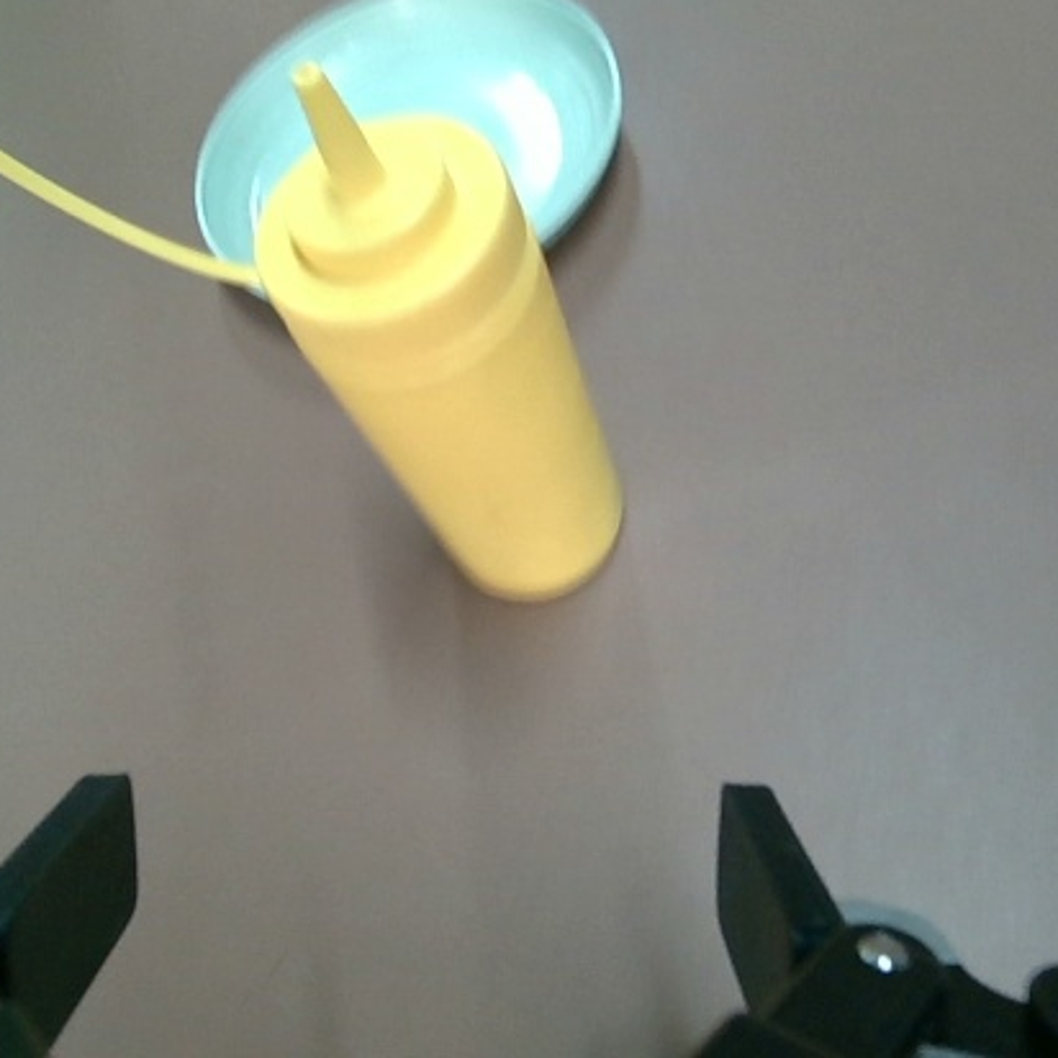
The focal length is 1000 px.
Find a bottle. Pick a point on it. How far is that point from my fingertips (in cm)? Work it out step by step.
Where the fingertips would meet: at (436, 807), depth ≈ 16.4 cm
Bottle: at (401, 268), depth ≈ 20.5 cm
Ahead = object depth - fingertip depth = 20.5 - 16.4 = 4.1 cm
Right of the fingertips ≈ -1.0 cm
Down from the fingertips ≈ -9.6 cm
Total distance = sqrt(ahead^2 + right^2 + down^2) = sqrt(4.1^2 + (-1.0)^2 + (-9.6)^2) = 10.5 cm
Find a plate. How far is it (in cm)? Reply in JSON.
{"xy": [491, 50], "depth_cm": 48.0}
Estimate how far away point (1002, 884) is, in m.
0.269
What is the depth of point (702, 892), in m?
0.286
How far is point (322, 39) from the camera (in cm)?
49.8
